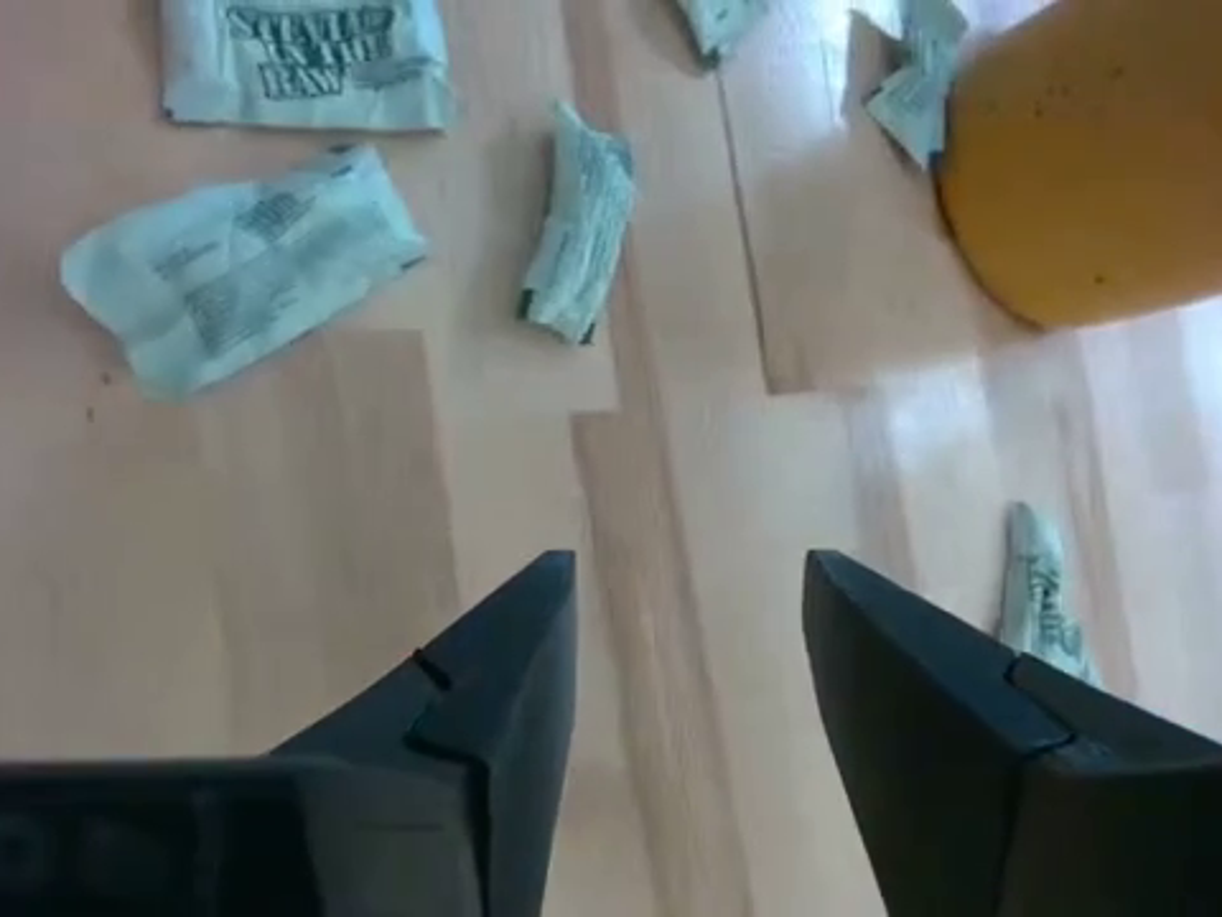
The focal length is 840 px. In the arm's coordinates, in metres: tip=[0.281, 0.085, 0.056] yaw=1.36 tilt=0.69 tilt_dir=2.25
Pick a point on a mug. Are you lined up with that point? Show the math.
Mug: pixel (1146, 154)
Going straight down, the gripper lands at: (521, 591)
Error right in the picture ≈ 0.141 m
Error up in the picture ≈ 0.108 m
Picture right, in the arm's axes = (cos(yaw), sin(yaw)) = (cos(1.36), sin(1.36)) = (0.209, 0.978)
Picture up, in the arm's axes = (-sin(yaw), cos(yaw)) = (-0.978, 0.209)
Move = error right × picture right + error up × picture up = 0.141 × (0.209, 0.978) + 0.108 × (-0.978, 0.209) = (-0.076, 0.160) m
New position = tip + move = (0.281, 0.085) + (-0.076, 0.160) = (0.205, 0.245) m
Length of the move = √((-0.076)² + 0.160²) = 0.177 m
Lined up (within 0.02 m)? 0.177 ≥ 0.02, so no
